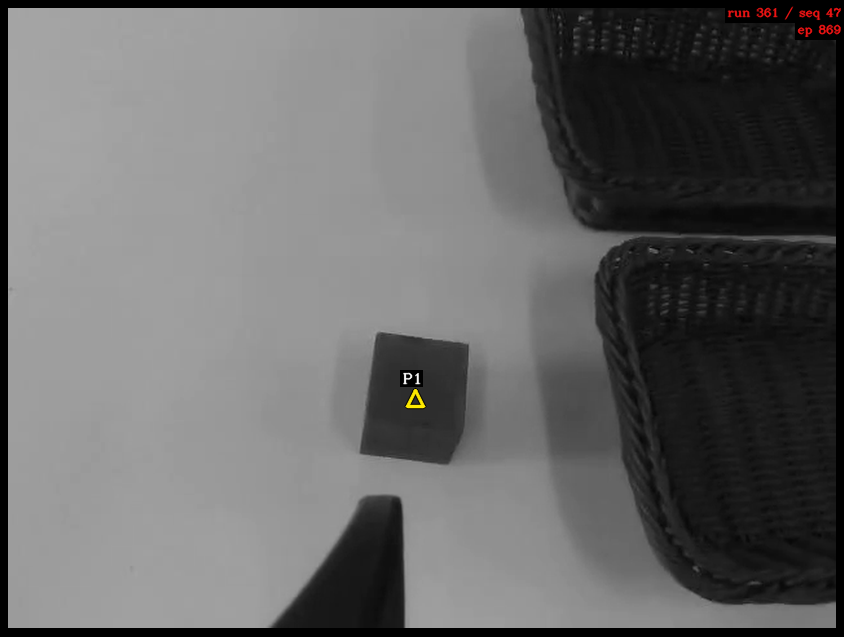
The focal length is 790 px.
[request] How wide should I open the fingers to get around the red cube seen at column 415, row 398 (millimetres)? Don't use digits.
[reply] forty-nine millimetres
